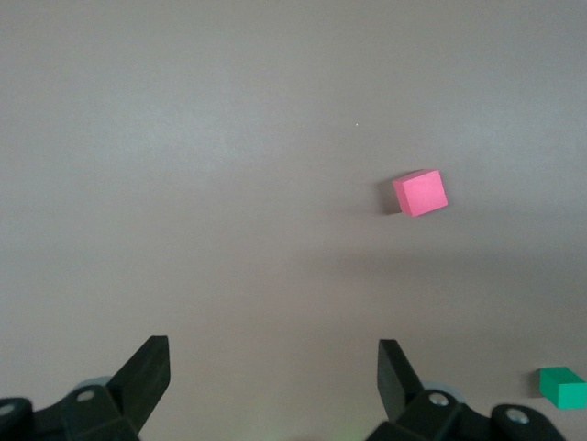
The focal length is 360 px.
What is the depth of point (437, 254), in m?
0.638
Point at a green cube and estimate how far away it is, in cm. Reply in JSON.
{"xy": [561, 387], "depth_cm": 62.4}
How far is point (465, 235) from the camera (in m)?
0.632
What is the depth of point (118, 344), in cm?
67.7
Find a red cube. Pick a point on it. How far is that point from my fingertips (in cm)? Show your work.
Where the fingertips would meet: pixel (274, 359), depth ≈ 16.4 cm
Red cube: pixel (421, 192), depth ≈ 56.0 cm
Forward = object depth − fingertip depth = 56.0 − 16.4 = 39.6 cm
Right of the fingertips ≈ 20.8 cm
Down from the fingertips ≈ -11.3 cm
Total distance = √(forward² + right² + down²) = √(39.6² + 20.8² + (-11.3)²) = 46.1 cm
